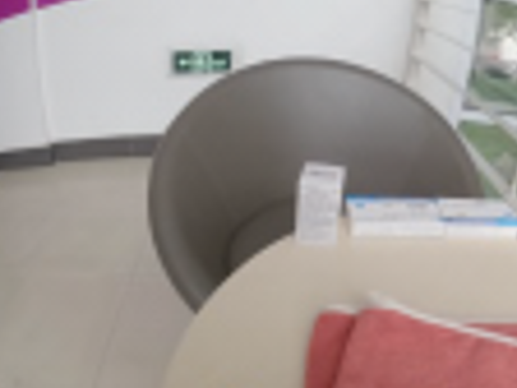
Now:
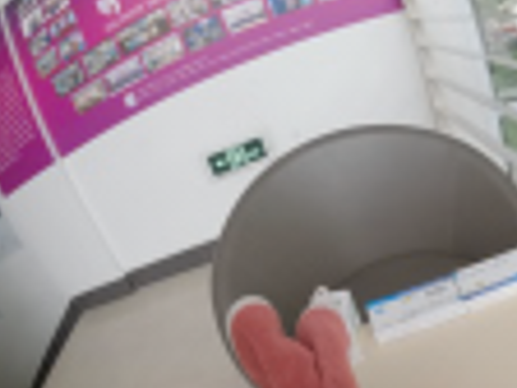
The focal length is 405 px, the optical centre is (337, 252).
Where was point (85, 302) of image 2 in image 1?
[2, 162]
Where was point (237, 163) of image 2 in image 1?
[199, 68]
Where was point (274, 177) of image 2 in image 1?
[251, 78]
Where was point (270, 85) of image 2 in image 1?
[262, 5]
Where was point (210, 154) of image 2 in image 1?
[177, 50]
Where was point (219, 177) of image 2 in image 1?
[177, 75]
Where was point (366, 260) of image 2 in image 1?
hidden
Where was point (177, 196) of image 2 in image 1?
[128, 80]
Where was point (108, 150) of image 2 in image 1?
[83, 14]
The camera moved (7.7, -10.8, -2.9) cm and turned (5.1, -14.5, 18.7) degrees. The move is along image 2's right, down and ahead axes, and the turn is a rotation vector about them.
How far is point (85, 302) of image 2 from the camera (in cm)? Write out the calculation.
In image 1: (2, 162)
Lens distortion: too large to triangulate
Depth ~ 259.3 cm
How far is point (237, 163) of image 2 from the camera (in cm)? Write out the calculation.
In image 1: (199, 68)
Lens distortion: too large to triangulate
Depth ~ 225.2 cm
